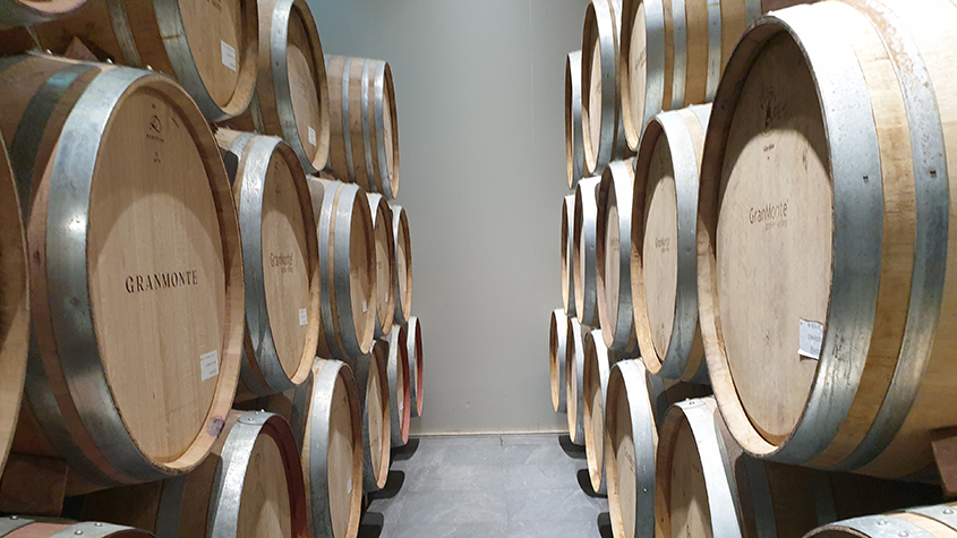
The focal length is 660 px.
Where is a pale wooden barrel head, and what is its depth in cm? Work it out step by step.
Location: (774, 236)
Edges: (770, 440), (780, 35)
Apparent span = √((780 − 770)² + (440 − 35)²) = 405 px
Real span ≈ 58.3 cm
Depth = focal length × real span ÷ apparent span = 660 × 58.3 ÷ 405 = 95.0 cm
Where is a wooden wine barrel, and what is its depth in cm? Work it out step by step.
Location: (667, 245)
Edges: (667, 378), (669, 113)
Apparent span = √((669 − 667)² + (378 − 113)²) = 265 px
Real span ≈ 56.8 cm
Depth = focal length × real span ÷ apparent span = 660 × 56.8 ÷ 265 = 141.5 cm
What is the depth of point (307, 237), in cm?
174.4
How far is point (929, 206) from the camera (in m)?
0.702
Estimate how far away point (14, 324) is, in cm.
69.6
